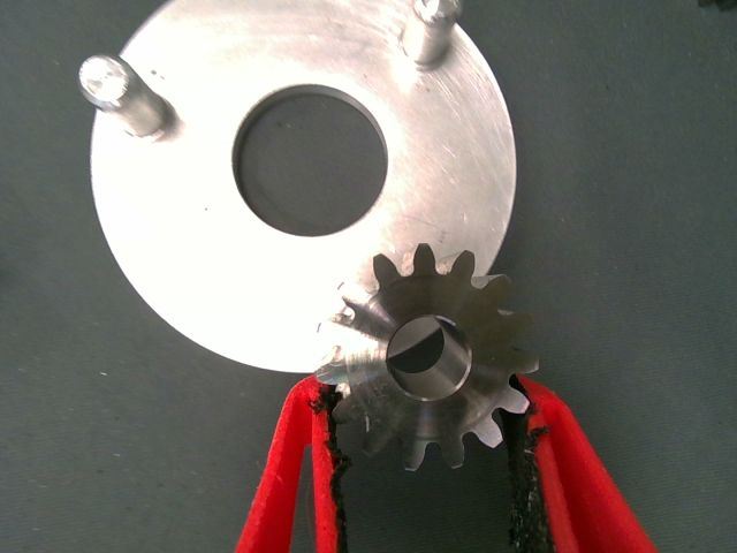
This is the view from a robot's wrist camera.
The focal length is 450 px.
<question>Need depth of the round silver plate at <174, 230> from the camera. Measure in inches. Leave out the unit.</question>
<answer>5.4</answer>
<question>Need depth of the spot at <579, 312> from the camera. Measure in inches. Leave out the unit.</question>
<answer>6.2</answer>
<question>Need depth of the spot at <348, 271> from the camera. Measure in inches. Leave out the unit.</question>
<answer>5.6</answer>
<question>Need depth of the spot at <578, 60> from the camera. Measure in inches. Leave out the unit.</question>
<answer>6.2</answer>
